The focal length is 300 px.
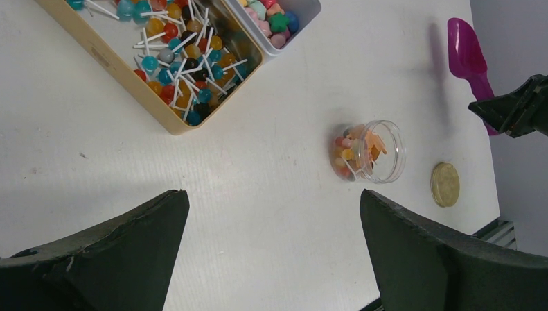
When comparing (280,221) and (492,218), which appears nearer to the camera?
(280,221)

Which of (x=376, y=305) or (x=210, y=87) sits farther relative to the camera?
(x=376, y=305)

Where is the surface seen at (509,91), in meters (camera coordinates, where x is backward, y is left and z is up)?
(-0.716, -0.568, 0.155)

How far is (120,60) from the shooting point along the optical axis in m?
0.237

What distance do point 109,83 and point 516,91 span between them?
0.571 m

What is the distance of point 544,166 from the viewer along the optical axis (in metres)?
0.682

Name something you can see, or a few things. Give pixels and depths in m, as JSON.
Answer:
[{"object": "white tin", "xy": [303, 7], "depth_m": 0.349}, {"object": "yellow tin", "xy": [109, 60], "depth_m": 0.247}]

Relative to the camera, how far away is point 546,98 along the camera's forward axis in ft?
1.438

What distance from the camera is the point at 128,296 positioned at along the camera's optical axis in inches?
3.61

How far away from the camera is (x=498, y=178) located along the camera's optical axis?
2.494 feet

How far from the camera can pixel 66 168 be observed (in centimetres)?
24.8

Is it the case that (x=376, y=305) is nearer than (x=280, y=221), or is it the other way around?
(x=280, y=221)

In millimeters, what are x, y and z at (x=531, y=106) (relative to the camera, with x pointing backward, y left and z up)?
(-449, -391, 74)

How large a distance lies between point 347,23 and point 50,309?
0.477 metres

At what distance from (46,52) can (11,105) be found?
0.167 ft

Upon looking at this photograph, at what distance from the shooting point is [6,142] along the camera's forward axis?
229 mm

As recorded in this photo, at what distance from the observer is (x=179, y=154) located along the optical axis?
300mm

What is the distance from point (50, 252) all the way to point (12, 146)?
218mm
